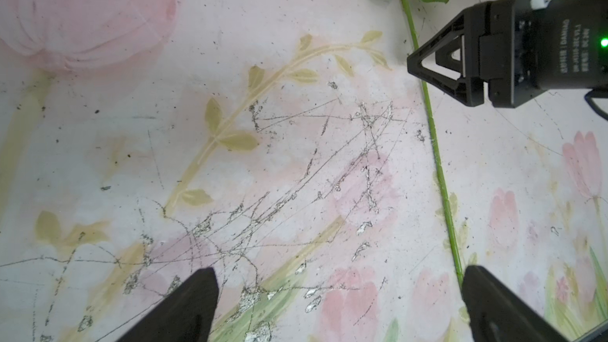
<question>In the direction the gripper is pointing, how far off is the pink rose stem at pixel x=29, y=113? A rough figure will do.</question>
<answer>9 cm.</answer>
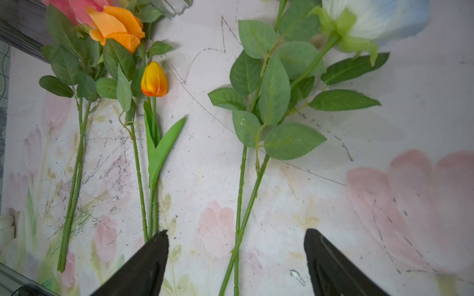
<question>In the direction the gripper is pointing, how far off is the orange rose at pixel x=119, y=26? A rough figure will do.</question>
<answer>21 cm.</answer>
